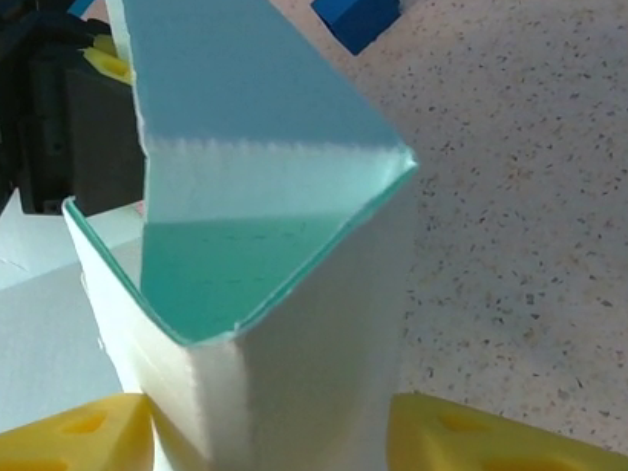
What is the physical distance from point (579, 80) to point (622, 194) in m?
0.066

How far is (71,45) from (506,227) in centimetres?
19.9

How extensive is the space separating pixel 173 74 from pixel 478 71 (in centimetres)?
25.7

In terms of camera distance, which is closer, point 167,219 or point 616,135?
point 167,219

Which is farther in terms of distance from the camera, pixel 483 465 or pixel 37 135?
pixel 37 135

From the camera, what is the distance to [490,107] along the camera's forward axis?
1.020 ft

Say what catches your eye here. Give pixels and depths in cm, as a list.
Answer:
- small dark blue cube (354, 6): 35.7 cm

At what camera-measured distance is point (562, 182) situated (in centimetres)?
27.4

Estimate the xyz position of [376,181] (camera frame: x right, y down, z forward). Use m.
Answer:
(0.009, -0.008, 0.087)

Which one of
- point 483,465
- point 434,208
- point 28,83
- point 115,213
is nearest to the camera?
point 483,465

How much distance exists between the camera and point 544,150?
0.285 m

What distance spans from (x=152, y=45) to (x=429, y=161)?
0.732ft

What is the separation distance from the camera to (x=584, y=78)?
0.952ft

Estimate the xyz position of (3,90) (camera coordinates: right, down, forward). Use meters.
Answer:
(-0.097, -0.045, 0.176)

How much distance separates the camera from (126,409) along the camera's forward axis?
3.28 inches

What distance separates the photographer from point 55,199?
215 mm

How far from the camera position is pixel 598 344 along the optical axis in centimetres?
23.9

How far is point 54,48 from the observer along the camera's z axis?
20.0 centimetres
